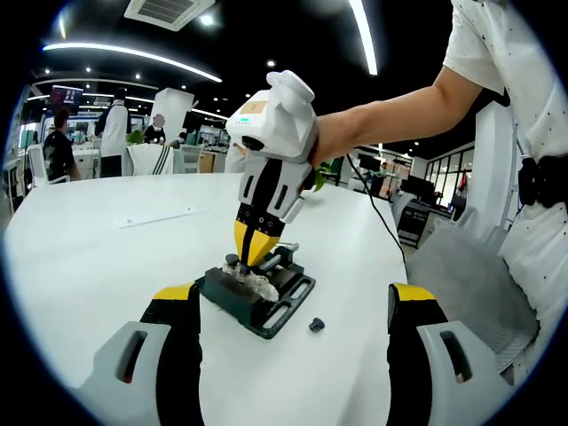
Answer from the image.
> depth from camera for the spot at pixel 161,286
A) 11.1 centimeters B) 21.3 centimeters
B
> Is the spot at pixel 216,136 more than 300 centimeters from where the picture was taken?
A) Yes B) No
A
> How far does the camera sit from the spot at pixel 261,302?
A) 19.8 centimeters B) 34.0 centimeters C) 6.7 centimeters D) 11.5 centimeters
A
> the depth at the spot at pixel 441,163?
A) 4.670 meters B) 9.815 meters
A
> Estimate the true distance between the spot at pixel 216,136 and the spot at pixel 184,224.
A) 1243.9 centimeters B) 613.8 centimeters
B
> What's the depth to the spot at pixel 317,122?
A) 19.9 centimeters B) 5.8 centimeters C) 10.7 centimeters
A
